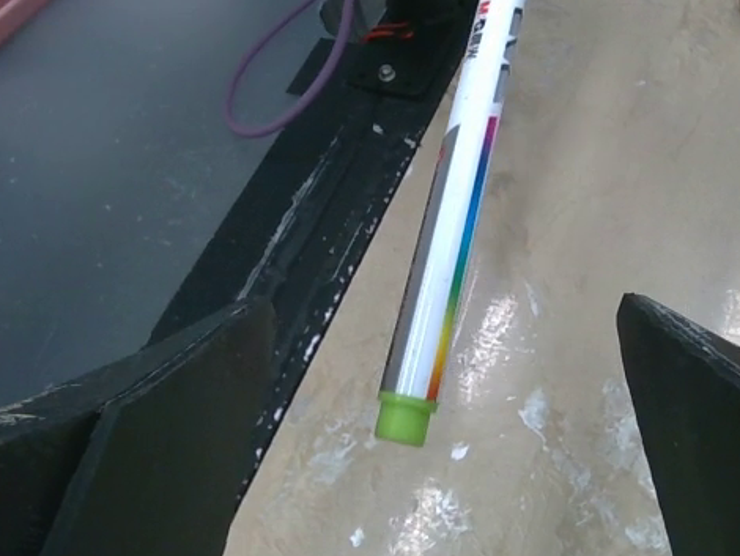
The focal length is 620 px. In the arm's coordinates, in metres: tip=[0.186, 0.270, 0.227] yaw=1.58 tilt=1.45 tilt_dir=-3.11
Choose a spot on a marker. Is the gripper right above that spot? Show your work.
Marker: pixel (413, 396)
Going straight down, the gripper lands at: (508, 486)
Gap right in the picture ≈ 0.002 m
Gap up in the picture ≈ -0.033 m (measured parallel to the ground, though from here the point appears above the landing spot)
Picture right, in the arm's axes = (cos(yaw), sin(yaw)) = (cos(1.58), sin(1.58)) = (-0.009, 1.000)
Picture up, in the arm's axes = (-sin(yaw), cos(yaw)) = (-1.000, -0.009)
Move = gap right · picture right + gap up · picture up = 0.002 · (-0.009, 1.000) + (-0.033) · (-1.000, -0.009) = (0.033, 0.002) m
Target = tip + move = (0.186, 0.270) + (0.033, 0.002) = (0.219, 0.272) m
Length of the move = √(0.033² + 0.002²) = 0.033 m
Lined up (within 0.02 m)? 0.033 ≥ 0.02, so no
